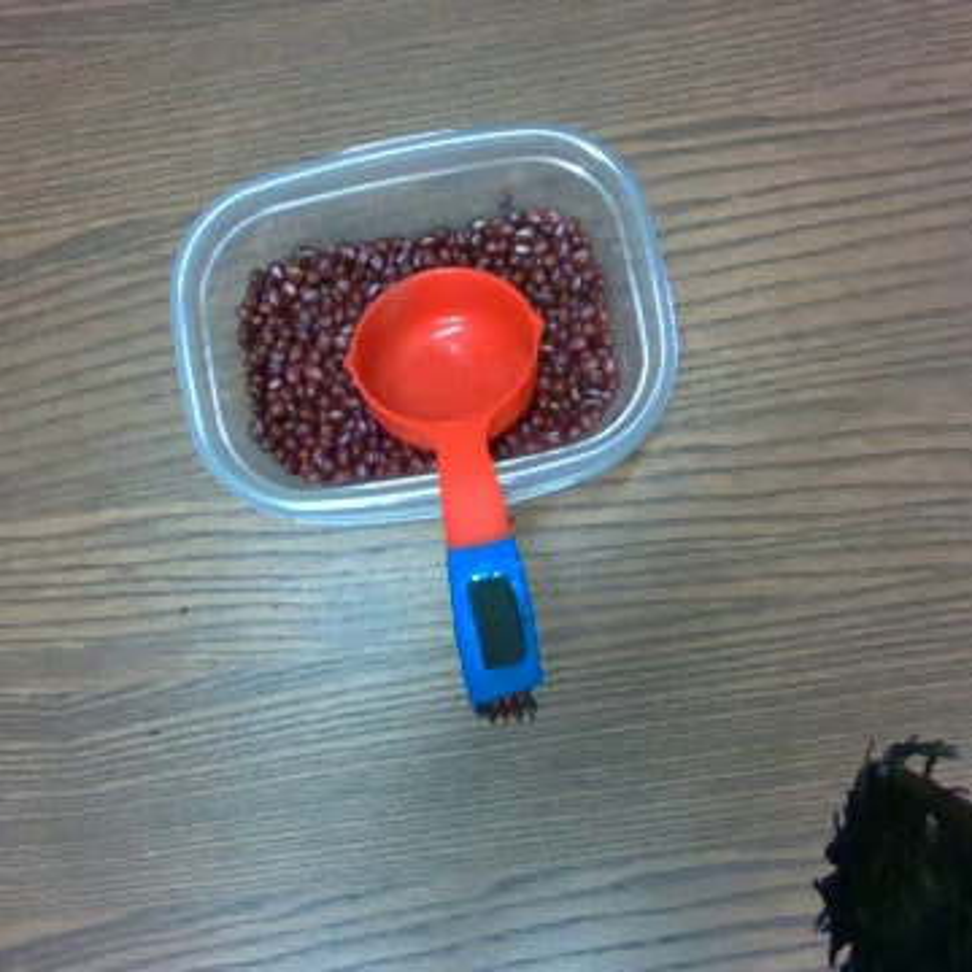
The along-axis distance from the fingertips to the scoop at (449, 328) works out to 0.243 meters.
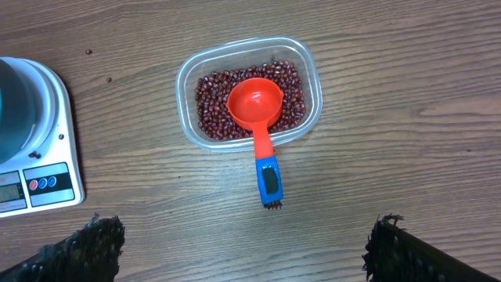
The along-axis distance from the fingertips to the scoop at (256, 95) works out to 0.243 meters.
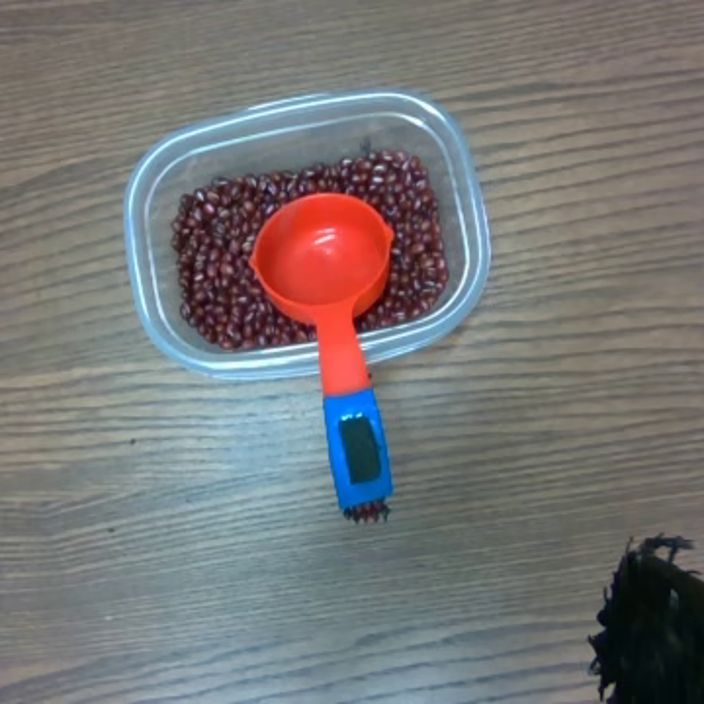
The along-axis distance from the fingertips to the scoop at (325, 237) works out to 0.242 meters.
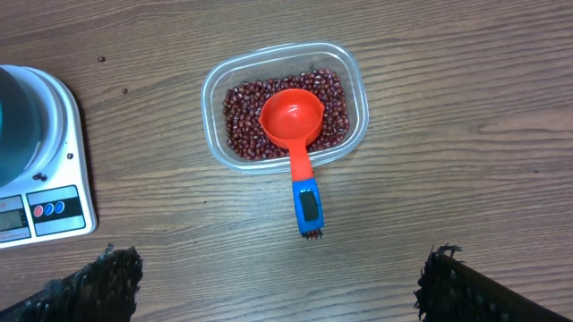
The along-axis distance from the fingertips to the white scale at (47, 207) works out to 0.225 meters.
